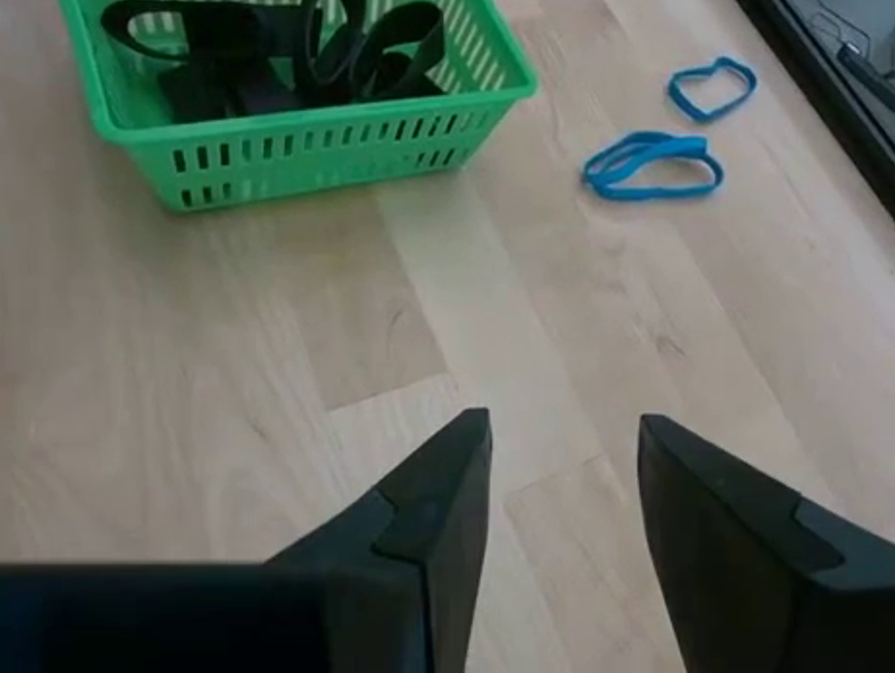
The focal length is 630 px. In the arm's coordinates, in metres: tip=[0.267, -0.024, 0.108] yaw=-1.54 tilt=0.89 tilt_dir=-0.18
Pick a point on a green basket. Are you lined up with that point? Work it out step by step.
Green basket: pixel (221, 161)
Going straight down, the gripper lands at: (455, 548)
Offset right in the image ≈ -0.093 m
Offset up in the image ≈ 0.114 m
Image right, in the arm's axes = (cos(yaw), sin(yaw)) = (cos(-1.54), sin(-1.54)) = (0.031, -1.000)
Image up, in the arm's axes = (-sin(yaw), cos(yaw)) = (1.000, 0.031)
Move = offset right * image right + offset up * image up = -0.093 * (0.031, -1.000) + 0.114 * (1.000, 0.031) = (0.111, 0.097) m
Target = tip + move = (0.267, -0.024) + (0.111, 0.097) = (0.378, 0.073) m
Distance to move = sqrt(0.111^2 + 0.097^2) = 0.147 m
Lined up (within 0.02 m)? 0.147 >= 0.02, so no
